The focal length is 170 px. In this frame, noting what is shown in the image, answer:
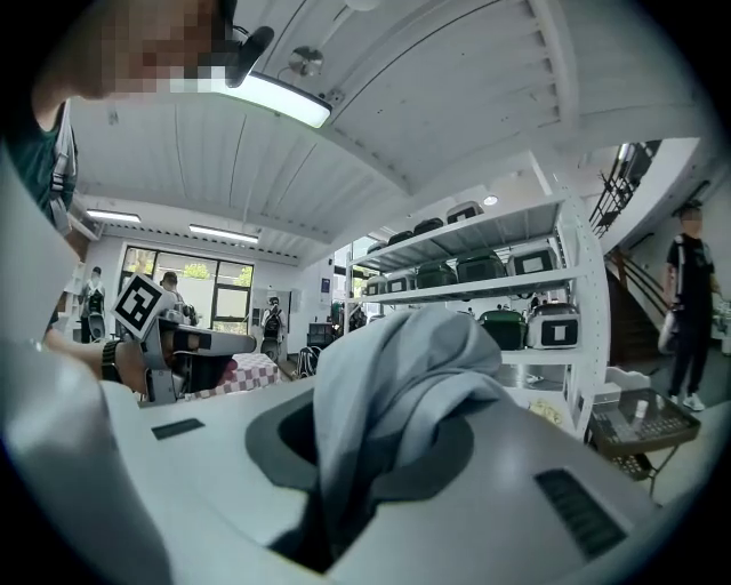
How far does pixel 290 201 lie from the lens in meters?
2.347

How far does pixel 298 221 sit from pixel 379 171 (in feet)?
6.226

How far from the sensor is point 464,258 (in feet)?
3.573

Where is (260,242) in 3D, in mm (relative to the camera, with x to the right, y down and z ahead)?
(-2591, -1140, 3829)

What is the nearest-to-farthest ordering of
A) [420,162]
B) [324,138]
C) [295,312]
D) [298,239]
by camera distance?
1. [324,138]
2. [420,162]
3. [298,239]
4. [295,312]

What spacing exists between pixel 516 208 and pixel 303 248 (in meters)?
4.374

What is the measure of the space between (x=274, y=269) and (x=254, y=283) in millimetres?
709

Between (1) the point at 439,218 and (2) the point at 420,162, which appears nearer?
(1) the point at 439,218

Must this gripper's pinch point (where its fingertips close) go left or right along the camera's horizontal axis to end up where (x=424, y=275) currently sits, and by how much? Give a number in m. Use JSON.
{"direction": "right", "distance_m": 0.494}

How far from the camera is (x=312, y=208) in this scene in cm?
255.7

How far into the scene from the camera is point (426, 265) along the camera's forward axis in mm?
1399

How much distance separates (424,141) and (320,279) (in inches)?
182.88

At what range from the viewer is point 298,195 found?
2.228 meters

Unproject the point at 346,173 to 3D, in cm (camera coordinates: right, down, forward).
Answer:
(-23.0, -139.8, 185.5)

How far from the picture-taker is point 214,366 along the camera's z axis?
0.556 feet

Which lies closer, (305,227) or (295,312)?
(305,227)

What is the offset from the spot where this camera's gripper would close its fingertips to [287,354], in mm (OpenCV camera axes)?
(-2012, 1647, 3967)

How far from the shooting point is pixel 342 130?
1.272m

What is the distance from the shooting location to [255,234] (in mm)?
3335

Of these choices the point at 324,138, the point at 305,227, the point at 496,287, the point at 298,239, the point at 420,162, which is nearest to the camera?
the point at 496,287

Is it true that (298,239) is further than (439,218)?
Yes

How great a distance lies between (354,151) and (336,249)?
7.374 ft

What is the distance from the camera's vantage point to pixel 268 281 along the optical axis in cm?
433.9

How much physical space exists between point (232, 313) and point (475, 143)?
5.747 meters

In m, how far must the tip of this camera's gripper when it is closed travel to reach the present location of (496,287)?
1.047

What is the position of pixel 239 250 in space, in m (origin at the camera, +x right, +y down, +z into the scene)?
(-3.356, -1.011, 3.944)

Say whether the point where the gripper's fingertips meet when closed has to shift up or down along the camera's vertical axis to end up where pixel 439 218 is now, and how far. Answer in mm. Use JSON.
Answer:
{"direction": "up", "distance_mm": 653}
